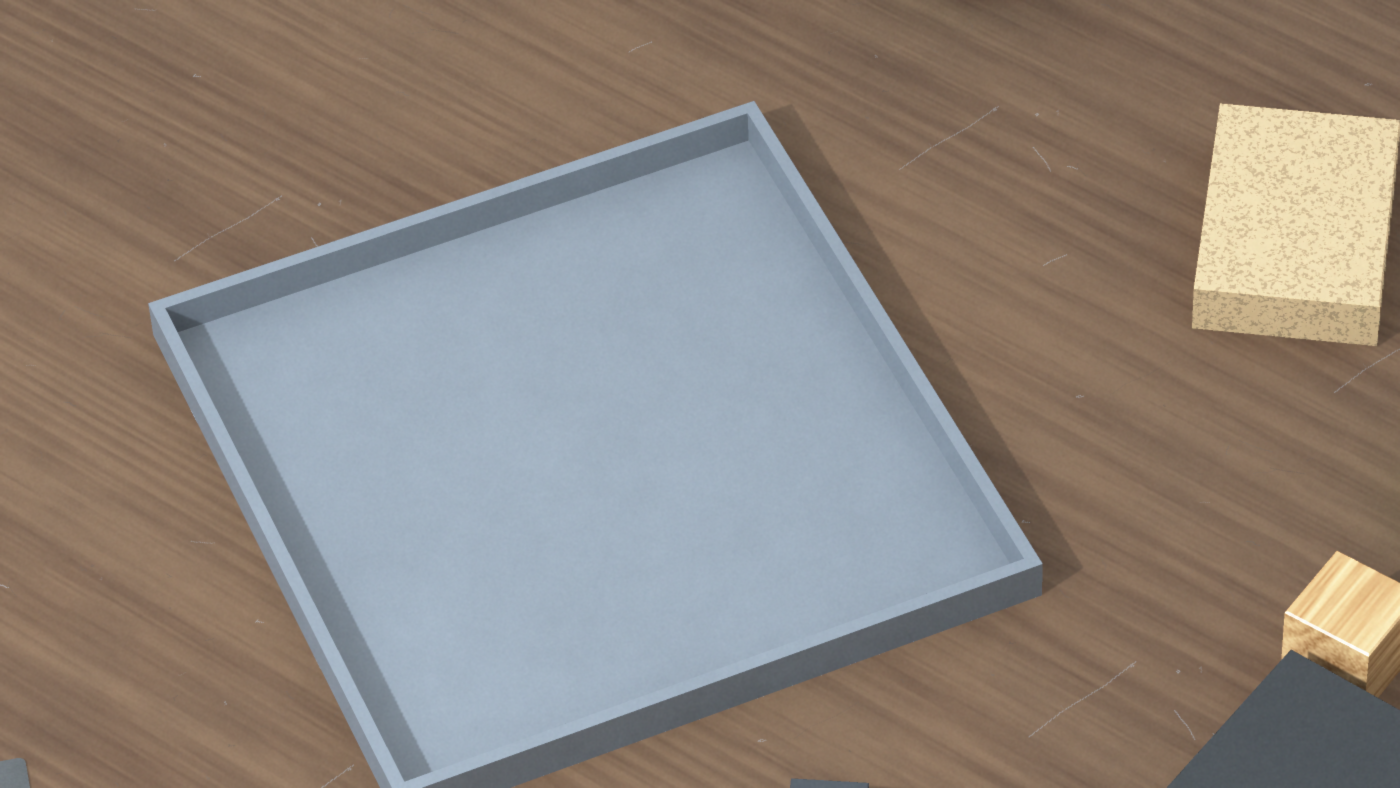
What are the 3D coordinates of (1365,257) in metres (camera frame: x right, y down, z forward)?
(0.291, -0.060, 2.454)

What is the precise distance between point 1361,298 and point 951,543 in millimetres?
215

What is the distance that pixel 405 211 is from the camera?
252.9cm

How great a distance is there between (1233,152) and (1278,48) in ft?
0.325

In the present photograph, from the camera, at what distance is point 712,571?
7.809 feet

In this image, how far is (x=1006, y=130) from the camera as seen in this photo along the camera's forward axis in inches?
100.40

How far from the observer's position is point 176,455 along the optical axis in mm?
2438

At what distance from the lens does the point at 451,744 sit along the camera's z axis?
2.324 meters

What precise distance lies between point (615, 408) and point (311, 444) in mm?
133

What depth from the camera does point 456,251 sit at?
2508 millimetres

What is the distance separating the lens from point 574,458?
7.955 ft

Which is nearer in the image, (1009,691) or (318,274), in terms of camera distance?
(1009,691)

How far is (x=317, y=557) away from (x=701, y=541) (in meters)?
0.164

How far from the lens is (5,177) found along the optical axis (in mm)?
2552

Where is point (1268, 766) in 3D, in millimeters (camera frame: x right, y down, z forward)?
(229, 150, 2265)

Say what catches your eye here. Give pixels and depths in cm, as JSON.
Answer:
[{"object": "tray", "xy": [589, 457], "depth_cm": 242.5}]

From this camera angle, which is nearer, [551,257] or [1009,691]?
[1009,691]
